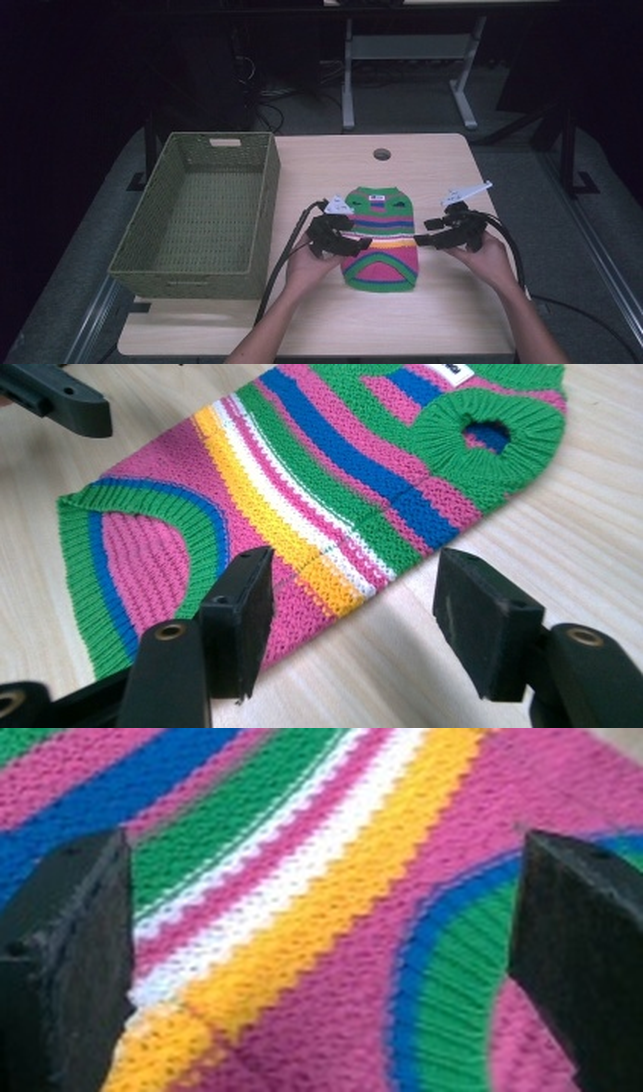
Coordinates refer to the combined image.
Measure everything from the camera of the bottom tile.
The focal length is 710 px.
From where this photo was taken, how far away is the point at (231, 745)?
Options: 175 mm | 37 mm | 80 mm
175 mm
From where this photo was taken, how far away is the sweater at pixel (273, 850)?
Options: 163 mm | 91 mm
163 mm
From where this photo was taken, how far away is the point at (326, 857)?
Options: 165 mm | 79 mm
165 mm
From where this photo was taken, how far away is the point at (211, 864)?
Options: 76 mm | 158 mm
158 mm
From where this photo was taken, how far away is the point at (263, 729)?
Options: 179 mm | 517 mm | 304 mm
179 mm
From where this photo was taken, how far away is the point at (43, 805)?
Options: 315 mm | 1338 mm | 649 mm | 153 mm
153 mm
